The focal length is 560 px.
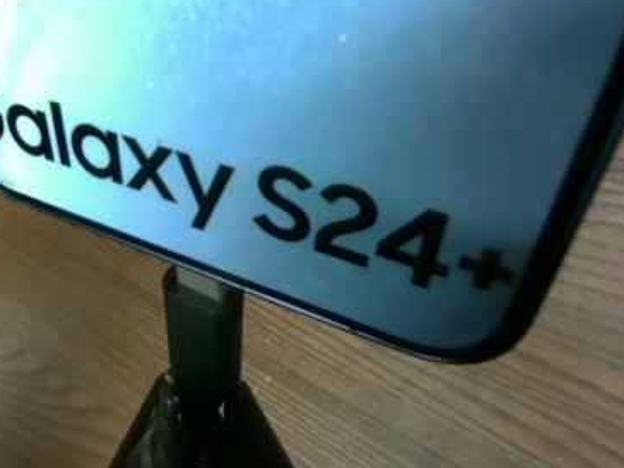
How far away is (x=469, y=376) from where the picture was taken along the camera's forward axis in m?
0.30

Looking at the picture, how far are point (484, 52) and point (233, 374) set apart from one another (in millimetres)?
60

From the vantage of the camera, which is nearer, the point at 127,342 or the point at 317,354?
the point at 317,354

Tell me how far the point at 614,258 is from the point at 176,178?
0.27m

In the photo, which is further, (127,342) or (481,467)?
(127,342)

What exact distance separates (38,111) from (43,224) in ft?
1.34

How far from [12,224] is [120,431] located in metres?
0.20

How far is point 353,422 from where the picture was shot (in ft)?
1.03

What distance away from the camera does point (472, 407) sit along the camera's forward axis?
295 mm

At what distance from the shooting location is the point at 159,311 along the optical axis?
0.37 m

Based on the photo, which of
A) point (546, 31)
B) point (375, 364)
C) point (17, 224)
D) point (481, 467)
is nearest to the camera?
point (546, 31)

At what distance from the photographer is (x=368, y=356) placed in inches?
12.46

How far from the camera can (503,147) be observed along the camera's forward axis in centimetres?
4.7

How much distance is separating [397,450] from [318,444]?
0.04 m

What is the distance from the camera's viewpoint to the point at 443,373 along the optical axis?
302 mm

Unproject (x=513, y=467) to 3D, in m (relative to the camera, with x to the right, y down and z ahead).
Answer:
(0.093, 0.109, 0.286)

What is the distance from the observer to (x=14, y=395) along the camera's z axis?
413 mm

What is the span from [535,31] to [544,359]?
10.66 inches

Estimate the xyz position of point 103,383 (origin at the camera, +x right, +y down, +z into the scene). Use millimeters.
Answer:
(-148, 107, 382)

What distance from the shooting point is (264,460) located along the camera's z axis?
0.07 metres

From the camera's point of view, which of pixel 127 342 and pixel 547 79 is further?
pixel 127 342

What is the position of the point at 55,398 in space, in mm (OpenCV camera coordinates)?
(-191, 124, 397)

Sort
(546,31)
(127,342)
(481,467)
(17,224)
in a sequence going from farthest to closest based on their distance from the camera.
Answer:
(17,224), (127,342), (481,467), (546,31)
